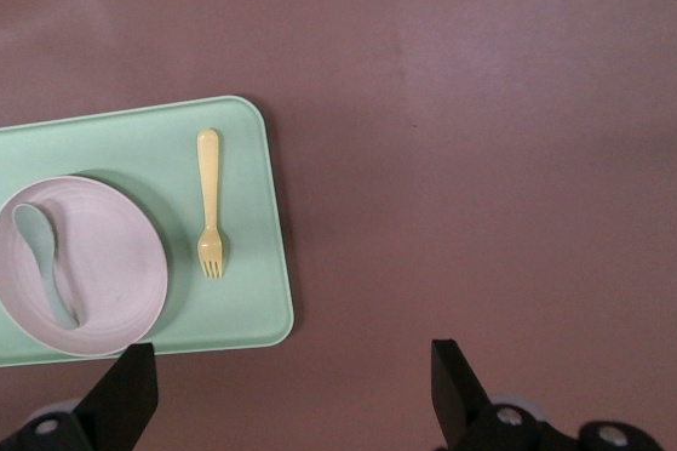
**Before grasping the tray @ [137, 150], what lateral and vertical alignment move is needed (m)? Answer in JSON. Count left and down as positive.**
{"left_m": 0.180, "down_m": -0.049}

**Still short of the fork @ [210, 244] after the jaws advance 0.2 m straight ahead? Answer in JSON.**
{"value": true}

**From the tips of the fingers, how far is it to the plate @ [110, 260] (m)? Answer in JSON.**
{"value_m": 0.410}

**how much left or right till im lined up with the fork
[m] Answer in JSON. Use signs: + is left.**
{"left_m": 0.106}

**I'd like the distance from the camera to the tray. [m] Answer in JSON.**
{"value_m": 0.483}

